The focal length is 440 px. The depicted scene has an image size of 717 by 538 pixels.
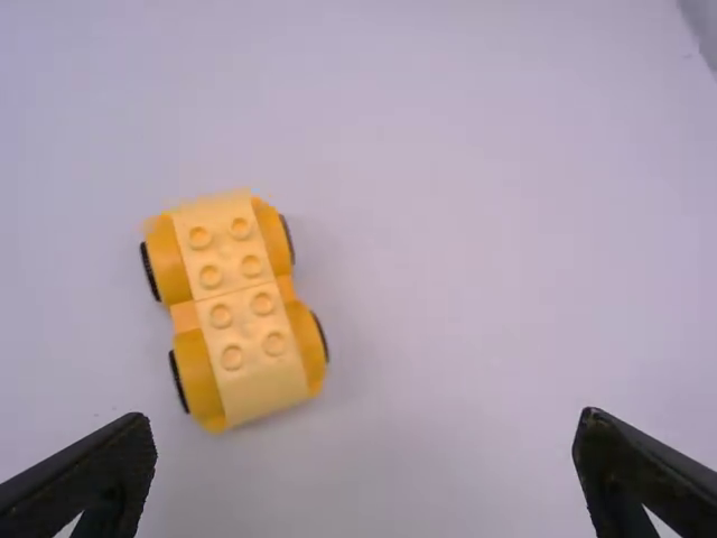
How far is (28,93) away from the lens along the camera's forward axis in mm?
208

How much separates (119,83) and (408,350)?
0.200 m

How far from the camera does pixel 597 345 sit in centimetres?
25.3

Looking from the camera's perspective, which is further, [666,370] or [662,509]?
[666,370]

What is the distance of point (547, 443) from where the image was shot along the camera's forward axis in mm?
226

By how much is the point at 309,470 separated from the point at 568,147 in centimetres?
25.8

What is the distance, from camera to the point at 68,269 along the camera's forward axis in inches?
7.49

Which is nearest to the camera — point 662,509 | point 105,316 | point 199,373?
point 662,509

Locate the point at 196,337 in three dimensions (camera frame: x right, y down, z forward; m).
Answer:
(-0.063, 0.024, 0.169)

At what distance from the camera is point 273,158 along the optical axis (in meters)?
0.233

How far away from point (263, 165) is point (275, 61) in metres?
0.069

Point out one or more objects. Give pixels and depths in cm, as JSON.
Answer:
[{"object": "yellow car", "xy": [249, 315], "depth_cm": 16.6}]

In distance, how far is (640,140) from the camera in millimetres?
317

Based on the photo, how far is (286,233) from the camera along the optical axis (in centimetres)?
19.4

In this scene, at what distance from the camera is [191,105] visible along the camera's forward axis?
0.753ft

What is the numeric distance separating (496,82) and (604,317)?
0.550 feet

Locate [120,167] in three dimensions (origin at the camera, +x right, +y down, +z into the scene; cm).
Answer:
(-11.5, -5.1, 21.0)

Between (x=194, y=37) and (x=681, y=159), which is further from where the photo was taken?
(x=681, y=159)
